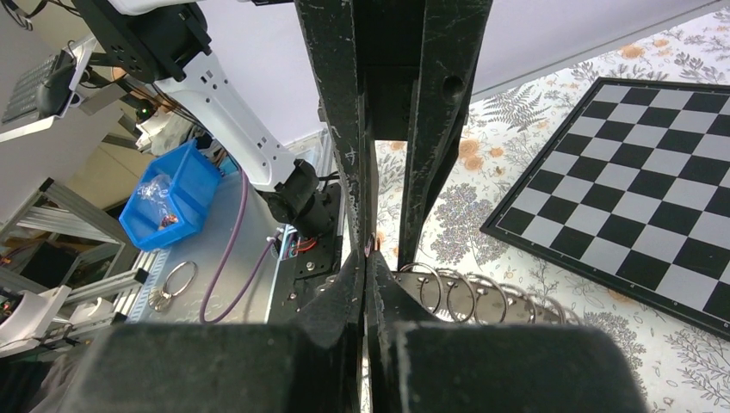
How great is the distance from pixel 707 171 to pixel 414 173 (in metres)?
0.435

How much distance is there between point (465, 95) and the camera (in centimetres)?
14.7

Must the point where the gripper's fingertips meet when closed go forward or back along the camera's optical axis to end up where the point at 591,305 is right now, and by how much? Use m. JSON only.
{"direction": "forward", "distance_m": 0.240}

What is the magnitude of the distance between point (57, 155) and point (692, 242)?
8.600 feet

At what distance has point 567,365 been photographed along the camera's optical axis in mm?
31

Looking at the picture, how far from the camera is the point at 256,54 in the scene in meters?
0.749

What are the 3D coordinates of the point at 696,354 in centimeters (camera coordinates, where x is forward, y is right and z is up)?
(32.8, 29.2, -12.7)

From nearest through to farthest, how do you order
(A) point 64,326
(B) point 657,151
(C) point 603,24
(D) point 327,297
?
(D) point 327,297 < (B) point 657,151 < (C) point 603,24 < (A) point 64,326

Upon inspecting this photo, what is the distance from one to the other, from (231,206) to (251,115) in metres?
0.416

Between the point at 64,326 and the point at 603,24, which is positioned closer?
the point at 603,24

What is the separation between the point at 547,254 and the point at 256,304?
0.448m

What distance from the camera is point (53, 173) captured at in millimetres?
1980

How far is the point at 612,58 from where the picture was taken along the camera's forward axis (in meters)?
0.600

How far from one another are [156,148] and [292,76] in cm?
55.2

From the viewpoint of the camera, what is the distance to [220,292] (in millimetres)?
678

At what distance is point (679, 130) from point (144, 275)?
98.7 centimetres

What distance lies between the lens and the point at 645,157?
0.444m

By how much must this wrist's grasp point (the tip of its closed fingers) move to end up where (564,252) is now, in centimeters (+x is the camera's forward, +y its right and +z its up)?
(26.8, 22.2, -2.9)

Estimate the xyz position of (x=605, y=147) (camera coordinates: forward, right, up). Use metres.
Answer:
(0.479, 0.307, 0.082)

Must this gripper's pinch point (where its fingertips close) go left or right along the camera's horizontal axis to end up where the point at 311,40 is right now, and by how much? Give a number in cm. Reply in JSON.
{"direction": "left", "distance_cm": 2.0}

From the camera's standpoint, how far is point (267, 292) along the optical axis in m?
0.623

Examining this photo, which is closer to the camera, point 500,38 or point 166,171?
point 500,38

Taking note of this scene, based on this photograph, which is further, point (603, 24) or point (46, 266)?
point (46, 266)

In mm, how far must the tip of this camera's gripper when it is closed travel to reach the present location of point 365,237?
8

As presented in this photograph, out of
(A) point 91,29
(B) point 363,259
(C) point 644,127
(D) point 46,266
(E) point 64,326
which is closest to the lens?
(B) point 363,259

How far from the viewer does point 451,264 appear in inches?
19.61

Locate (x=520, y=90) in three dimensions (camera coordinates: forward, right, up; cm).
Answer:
(65.4, 26.8, 21.2)
